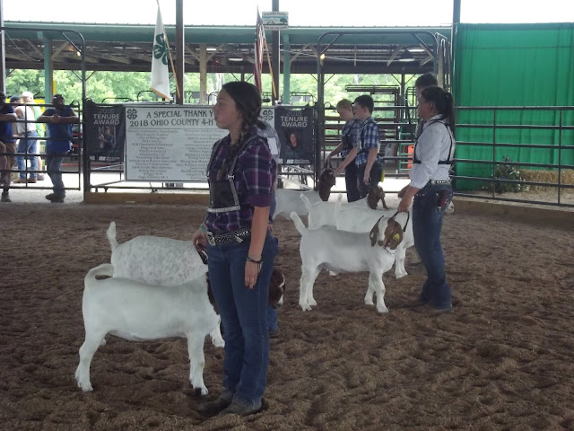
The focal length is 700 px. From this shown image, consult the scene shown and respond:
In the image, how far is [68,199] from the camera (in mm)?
12938

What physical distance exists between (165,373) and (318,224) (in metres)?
3.35

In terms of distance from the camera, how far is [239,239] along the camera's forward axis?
324 centimetres

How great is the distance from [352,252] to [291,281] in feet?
4.29

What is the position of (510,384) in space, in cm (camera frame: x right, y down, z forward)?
(129, 97, 402)

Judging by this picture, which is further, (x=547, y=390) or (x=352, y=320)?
(x=352, y=320)

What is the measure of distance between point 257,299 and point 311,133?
909cm

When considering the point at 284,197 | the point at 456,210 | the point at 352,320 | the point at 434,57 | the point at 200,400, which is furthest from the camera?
the point at 434,57

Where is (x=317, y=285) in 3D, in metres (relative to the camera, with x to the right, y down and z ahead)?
(0.29, 0.65, 6.50)

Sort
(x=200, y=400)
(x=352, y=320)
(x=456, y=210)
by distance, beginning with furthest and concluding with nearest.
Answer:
1. (x=456, y=210)
2. (x=352, y=320)
3. (x=200, y=400)

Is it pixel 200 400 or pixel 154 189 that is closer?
pixel 200 400

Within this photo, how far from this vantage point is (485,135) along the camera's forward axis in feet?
43.5

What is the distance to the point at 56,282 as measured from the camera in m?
6.45

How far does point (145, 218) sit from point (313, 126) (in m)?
3.47

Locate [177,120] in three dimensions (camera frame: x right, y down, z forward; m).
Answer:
(-1.89, -1.63, 12.04)

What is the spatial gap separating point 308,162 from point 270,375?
27.5ft

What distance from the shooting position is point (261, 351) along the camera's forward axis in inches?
134

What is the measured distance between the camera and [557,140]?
13.2 m

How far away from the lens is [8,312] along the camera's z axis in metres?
5.38

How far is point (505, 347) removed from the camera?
15.2ft

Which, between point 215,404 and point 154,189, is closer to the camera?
point 215,404

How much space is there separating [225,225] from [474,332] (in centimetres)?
259

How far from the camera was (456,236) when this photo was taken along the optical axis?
9.29 m
